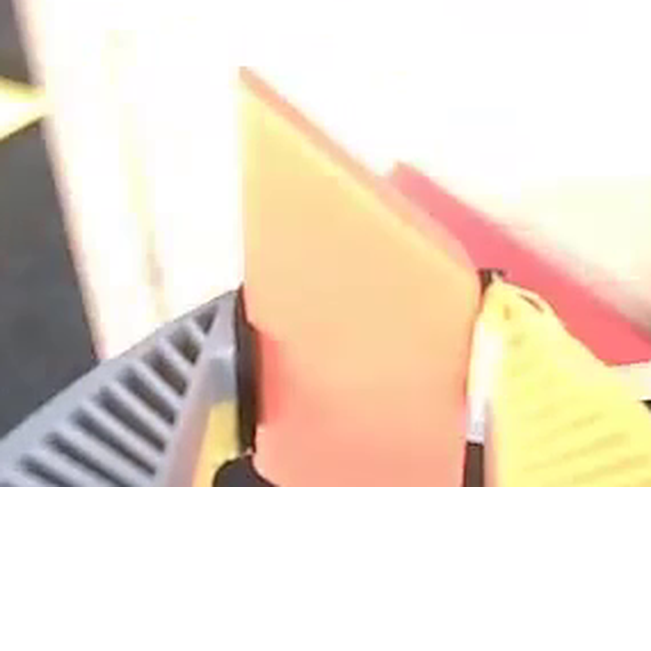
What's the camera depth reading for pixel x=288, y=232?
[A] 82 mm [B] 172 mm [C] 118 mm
C

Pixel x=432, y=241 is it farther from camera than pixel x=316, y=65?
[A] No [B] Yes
A

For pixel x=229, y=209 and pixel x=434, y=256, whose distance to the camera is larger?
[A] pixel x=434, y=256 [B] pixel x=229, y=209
B

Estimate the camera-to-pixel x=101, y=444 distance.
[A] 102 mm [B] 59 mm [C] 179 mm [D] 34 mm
A

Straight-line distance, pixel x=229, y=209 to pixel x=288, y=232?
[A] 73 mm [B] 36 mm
A

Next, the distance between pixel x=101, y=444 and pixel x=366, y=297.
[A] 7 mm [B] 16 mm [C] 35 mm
C

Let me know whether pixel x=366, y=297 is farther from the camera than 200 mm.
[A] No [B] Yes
A

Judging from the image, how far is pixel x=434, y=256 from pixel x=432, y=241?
2 mm

